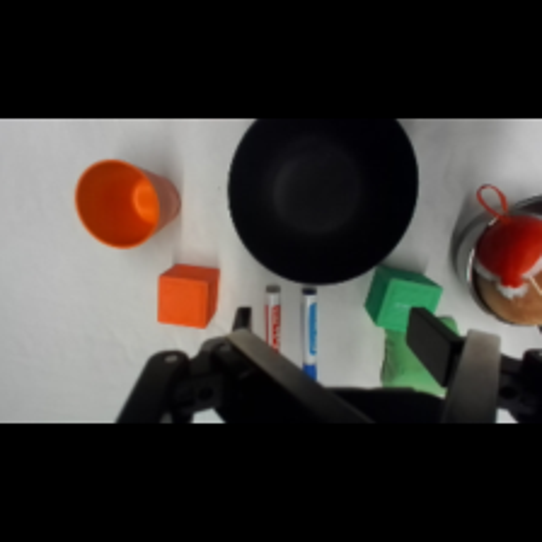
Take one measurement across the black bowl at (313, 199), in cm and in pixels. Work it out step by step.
Real span ≈ 16.8 cm
Edges: (231, 202), (414, 202)
Span in pixels = 414 − 231 = 183 px
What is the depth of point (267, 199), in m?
0.321
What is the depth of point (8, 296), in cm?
37.9
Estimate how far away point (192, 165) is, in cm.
32.3
